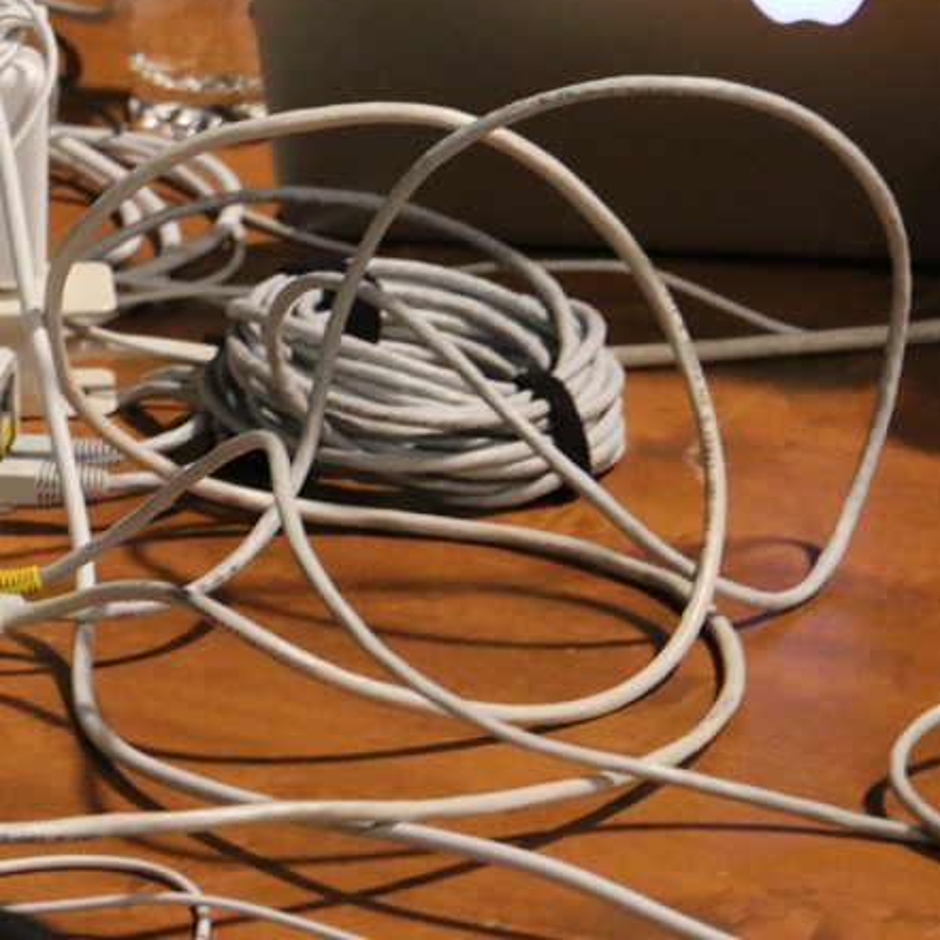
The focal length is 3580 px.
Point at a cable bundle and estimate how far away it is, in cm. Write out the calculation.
Location: (429, 380)
Edge pixels: (220, 352), (617, 408)
Span in pixels = √((617 - 220)² + (408 - 352)²) = 401 px
Real span ≈ 12.0 cm
Distance from the camera = focal length × real span / span in pixels = 3580 × 12.0 / 401 = 107.1 cm
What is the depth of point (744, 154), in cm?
118.7
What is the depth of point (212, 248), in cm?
122.6
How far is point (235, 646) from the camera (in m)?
1.004
